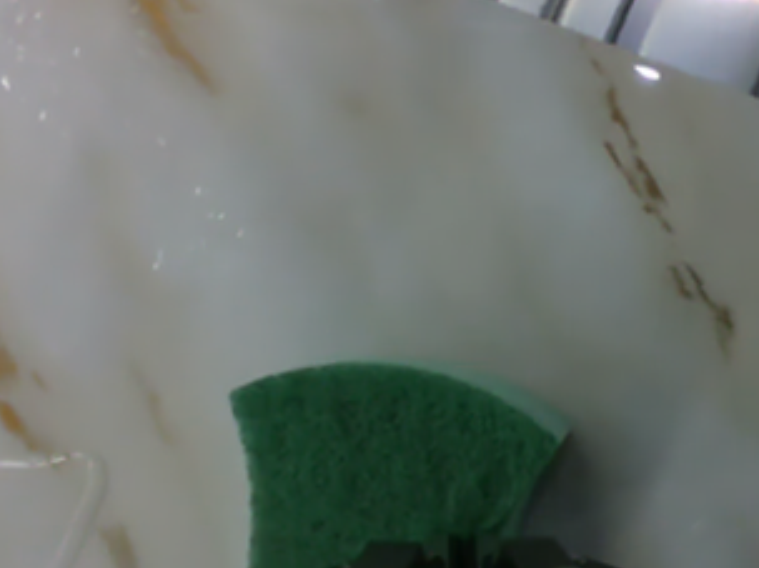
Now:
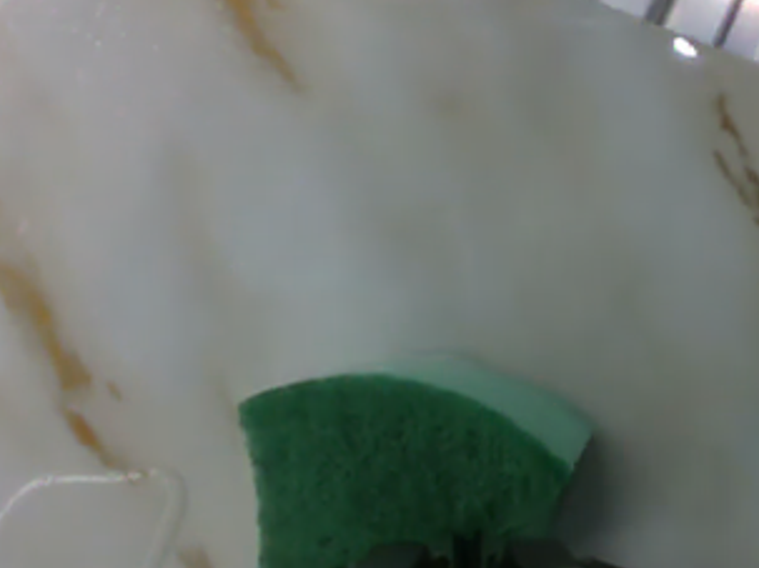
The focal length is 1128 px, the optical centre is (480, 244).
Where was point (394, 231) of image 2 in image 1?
[304, 222]
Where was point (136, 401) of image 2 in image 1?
[61, 389]
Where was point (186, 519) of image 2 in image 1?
[110, 501]
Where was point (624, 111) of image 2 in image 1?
[521, 103]
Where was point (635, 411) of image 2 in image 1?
[533, 389]
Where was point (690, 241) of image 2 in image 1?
[584, 226]
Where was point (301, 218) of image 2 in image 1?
[216, 212]
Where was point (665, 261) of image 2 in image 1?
[560, 246]
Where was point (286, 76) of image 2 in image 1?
[200, 75]
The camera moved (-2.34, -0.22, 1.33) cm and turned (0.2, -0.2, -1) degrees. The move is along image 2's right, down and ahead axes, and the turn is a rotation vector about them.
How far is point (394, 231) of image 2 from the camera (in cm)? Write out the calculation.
Match in image 1: (304, 222)
Lens distortion: small
Corrected for the turn = (304, 222) rotated by (-0.2, 0.2, 1) degrees = (308, 223)
Parallax in x = 308 - 394 = -86 px
Pixels from centre = 308 - 480 = -172 px
Depth = (focal length · move right - pixels from centre · move ahead) / parallax = (1128 · (-2.34) - (-172) · 1.33) / (-86) = (-2639.52 - (-228.76)) / (-86) = -2410.76 / (-86) = 28.0 cm
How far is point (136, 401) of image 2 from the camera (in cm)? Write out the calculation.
Match in image 1: (61, 389)
Lens distortion: small
Corrected for the turn = (61, 389) rotated by (-0.2, 0.2, 1) degrees = (63, 386)
Parallax in x = 63 - 136 = -73 px
Pixels from centre = 63 - 480 = -417 px
Depth = (focal length · move right - pixels from centre · move ahead) / parallax = (1128 · (-2.34) - (-417) · 1.33) / (-73) = (-2639.52 - (-554.61)) / (-73) = -2084.91 / (-73) = 28.6 cm
